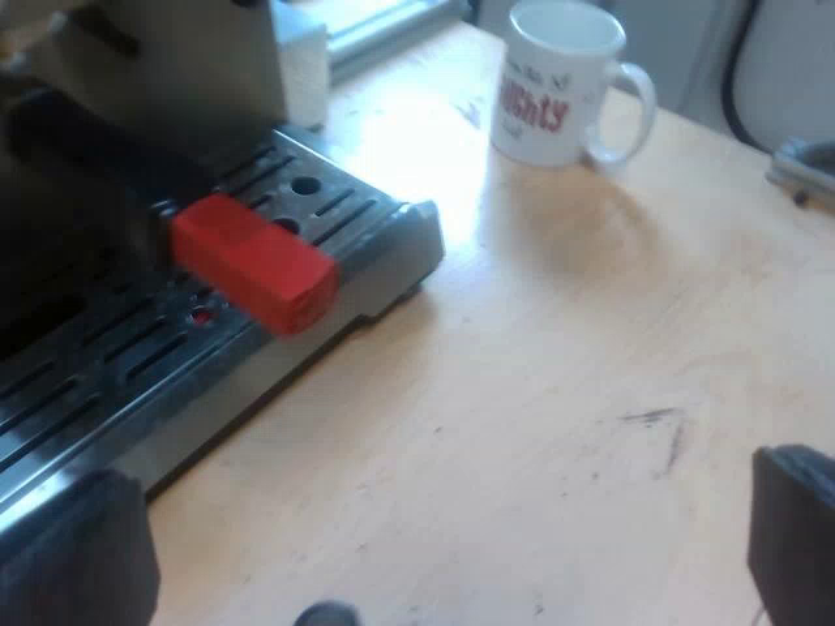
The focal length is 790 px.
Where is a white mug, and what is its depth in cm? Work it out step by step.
Location: (565, 82)
Opposite edges: (500, 77), (654, 93)
Apparent span = √((654 − 500)² + (93 − 77)²) = 155 px
True span ≈ 10.6 cm
Distance = focal length × true span ÷ apparent span = 790 × 10.6 ÷ 155 = 54.0 cm
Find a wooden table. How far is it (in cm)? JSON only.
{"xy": [562, 393], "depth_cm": 43.4}
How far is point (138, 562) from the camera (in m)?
0.114
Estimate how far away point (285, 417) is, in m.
0.405
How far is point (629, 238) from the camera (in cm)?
53.4
